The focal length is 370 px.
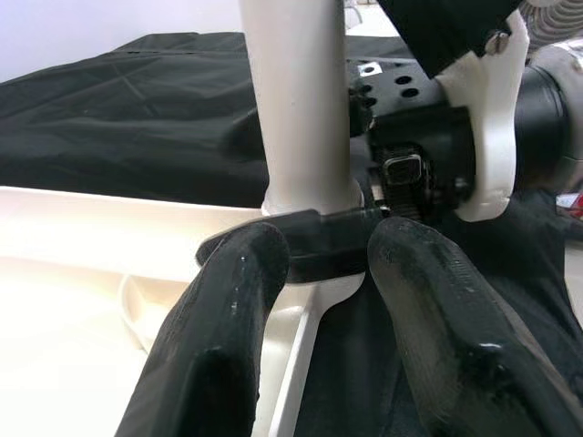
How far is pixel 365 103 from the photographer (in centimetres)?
13.0

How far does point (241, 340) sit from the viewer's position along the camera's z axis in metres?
0.059

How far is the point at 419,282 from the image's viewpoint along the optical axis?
6.7 cm

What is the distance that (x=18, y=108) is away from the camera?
17.74 inches

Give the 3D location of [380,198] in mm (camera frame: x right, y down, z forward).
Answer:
(32, -7, 137)

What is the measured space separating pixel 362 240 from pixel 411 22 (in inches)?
2.43

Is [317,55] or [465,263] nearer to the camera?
[465,263]

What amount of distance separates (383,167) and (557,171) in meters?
0.063

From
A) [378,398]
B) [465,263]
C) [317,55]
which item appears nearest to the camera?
[465,263]

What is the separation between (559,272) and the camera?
7.60 inches

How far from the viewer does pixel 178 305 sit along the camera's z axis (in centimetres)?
6.7

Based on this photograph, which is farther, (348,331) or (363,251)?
(348,331)

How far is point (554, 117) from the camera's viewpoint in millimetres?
120

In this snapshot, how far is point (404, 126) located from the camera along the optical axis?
116 millimetres

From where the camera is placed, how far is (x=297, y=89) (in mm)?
117

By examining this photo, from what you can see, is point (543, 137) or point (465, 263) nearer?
point (465, 263)

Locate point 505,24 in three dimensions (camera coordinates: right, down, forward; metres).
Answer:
(0.050, -0.046, 0.087)

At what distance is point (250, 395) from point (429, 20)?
89 mm

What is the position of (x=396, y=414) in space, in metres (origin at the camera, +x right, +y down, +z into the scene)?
(0.042, 0.081, 0.152)

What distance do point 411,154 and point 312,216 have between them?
0.121 feet

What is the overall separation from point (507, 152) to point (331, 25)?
6.6 cm

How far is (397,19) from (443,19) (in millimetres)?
11

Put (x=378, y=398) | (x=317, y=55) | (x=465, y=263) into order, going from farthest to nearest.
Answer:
(x=378, y=398)
(x=317, y=55)
(x=465, y=263)
